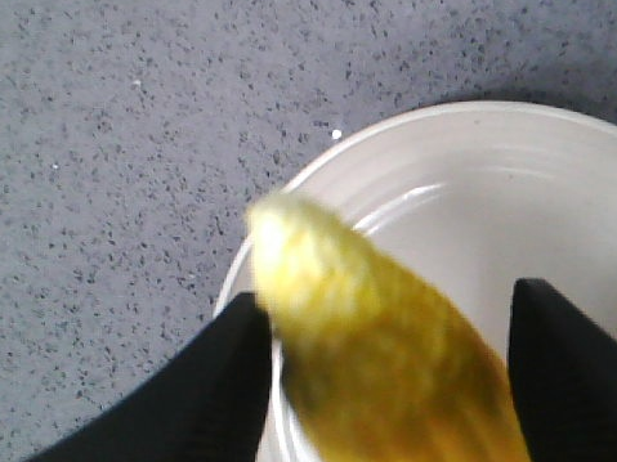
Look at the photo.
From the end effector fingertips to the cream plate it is 11 centimeters.
